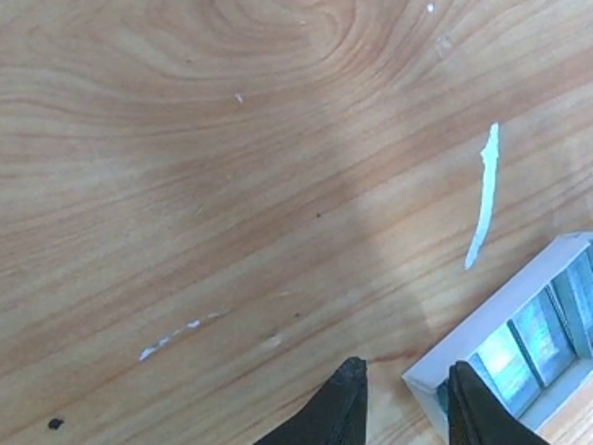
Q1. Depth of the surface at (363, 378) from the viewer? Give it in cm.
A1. roughly 13.2cm

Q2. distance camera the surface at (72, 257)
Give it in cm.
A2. roughly 12.7cm

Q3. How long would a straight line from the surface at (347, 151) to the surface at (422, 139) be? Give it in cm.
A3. roughly 1.9cm

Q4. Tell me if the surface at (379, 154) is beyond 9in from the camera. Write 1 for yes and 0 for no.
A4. 0

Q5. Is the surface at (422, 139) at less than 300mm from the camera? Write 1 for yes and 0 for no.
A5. 1

